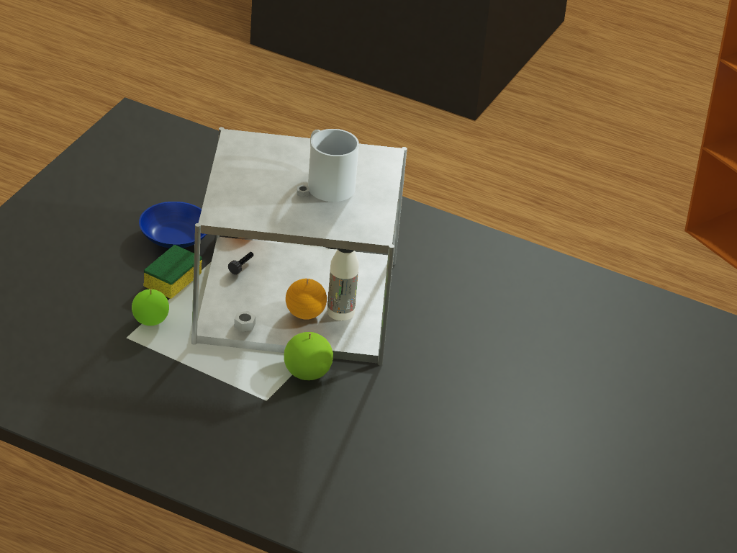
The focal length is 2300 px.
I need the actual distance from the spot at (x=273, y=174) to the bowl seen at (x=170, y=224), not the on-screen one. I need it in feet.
~1.1 feet

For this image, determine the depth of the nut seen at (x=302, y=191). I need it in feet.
~12.4 feet

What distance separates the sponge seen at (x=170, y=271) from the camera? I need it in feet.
~12.9 feet

